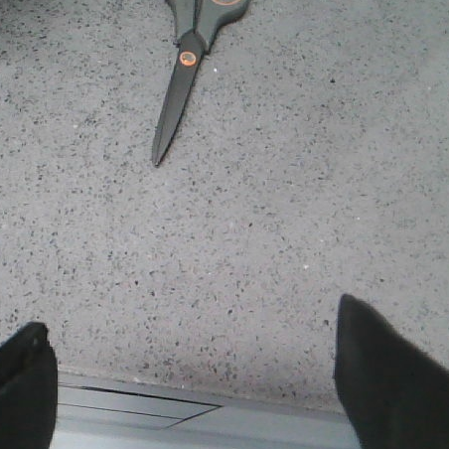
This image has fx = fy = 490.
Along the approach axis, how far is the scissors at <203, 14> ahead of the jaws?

About 26.9 cm.

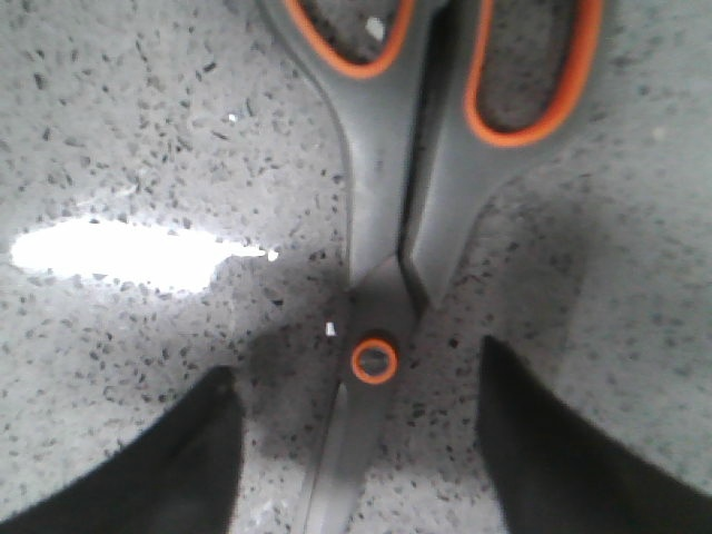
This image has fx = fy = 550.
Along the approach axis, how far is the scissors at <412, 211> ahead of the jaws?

About 2.1 cm.

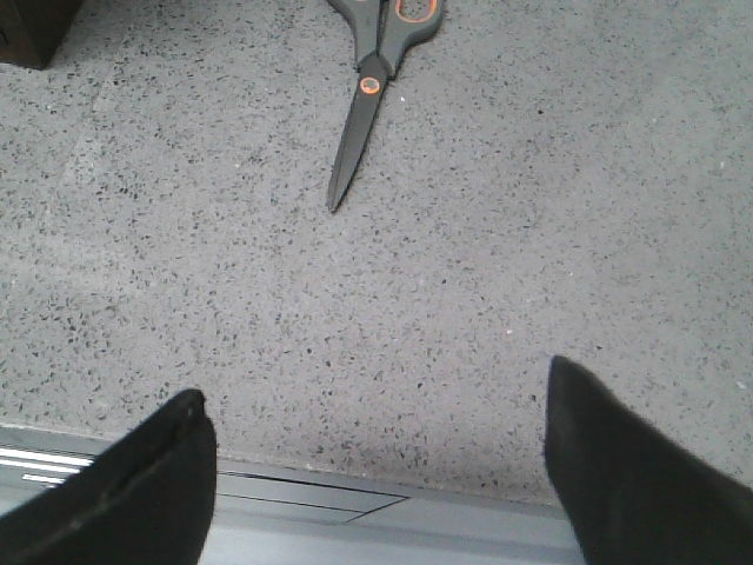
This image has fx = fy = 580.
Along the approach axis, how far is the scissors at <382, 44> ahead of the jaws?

About 26.1 cm.

